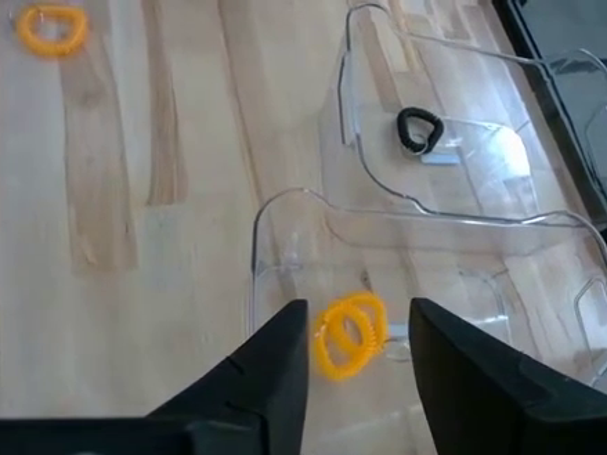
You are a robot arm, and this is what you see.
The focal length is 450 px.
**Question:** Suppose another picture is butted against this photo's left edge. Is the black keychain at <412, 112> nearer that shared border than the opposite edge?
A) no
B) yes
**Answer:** A

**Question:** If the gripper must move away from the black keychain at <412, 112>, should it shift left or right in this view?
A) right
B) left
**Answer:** B

